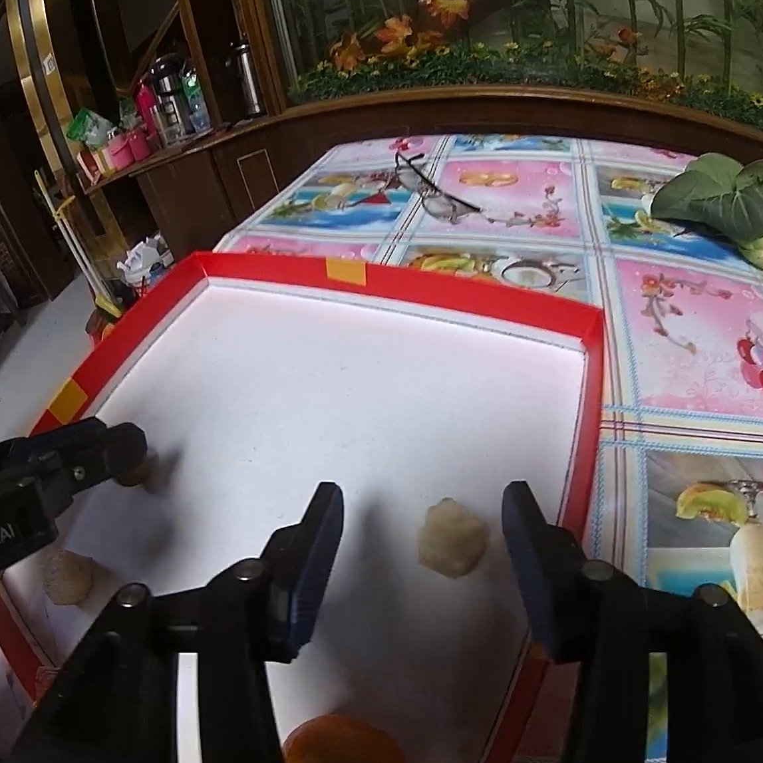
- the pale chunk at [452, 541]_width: 2.1 centimeters.
